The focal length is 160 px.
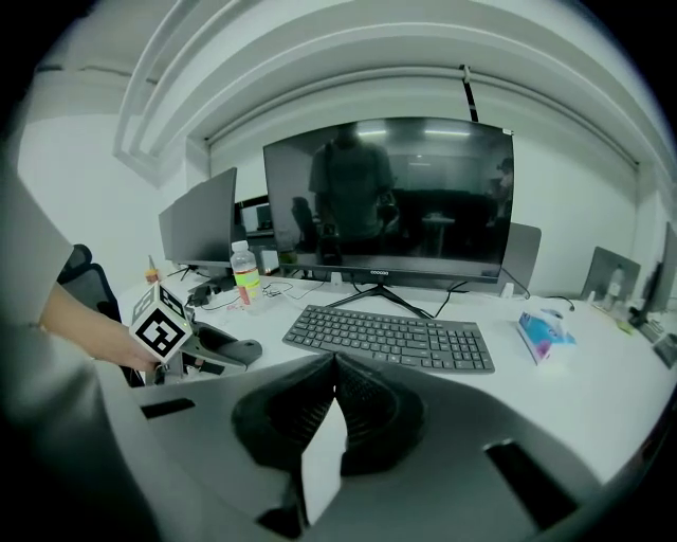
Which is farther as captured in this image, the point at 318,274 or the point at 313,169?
the point at 318,274

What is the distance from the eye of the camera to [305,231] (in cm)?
41.1

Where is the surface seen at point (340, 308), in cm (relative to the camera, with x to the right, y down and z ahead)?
(0.5, 9.7, 43.5)

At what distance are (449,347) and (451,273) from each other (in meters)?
0.174

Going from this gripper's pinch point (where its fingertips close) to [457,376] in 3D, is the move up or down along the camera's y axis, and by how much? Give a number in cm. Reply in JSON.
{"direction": "down", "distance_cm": 12.3}

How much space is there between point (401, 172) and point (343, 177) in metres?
0.128

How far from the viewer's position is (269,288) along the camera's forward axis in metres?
0.584

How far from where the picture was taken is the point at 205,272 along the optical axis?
772 millimetres

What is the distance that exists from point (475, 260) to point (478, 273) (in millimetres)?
35

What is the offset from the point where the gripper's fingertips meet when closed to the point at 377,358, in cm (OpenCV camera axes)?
(7.6, 9.8, 15.5)

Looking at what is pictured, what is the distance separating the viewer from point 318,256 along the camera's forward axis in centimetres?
42.9

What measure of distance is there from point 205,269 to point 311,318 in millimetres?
836

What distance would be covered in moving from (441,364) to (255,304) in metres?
0.453

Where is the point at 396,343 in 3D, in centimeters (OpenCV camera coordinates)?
(11.2, 13.6, 28.6)

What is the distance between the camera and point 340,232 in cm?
38.4

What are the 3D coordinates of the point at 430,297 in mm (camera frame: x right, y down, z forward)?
(287, 77, 459)

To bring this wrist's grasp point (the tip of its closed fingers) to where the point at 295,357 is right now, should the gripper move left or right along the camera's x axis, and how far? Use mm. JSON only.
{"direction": "left", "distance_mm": 76}

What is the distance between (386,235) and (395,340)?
8.96 inches

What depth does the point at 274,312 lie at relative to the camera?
1.412 feet

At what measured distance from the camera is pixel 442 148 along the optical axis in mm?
243

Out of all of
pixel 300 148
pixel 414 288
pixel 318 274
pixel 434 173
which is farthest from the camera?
pixel 318 274

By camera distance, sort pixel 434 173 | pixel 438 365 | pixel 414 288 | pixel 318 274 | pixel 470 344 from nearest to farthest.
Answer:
pixel 438 365 < pixel 470 344 < pixel 434 173 < pixel 414 288 < pixel 318 274

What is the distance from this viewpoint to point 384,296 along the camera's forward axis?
473mm

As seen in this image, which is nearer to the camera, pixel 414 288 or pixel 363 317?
pixel 363 317

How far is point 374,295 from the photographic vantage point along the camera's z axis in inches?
19.01

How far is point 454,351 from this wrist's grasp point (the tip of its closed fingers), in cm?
28.2
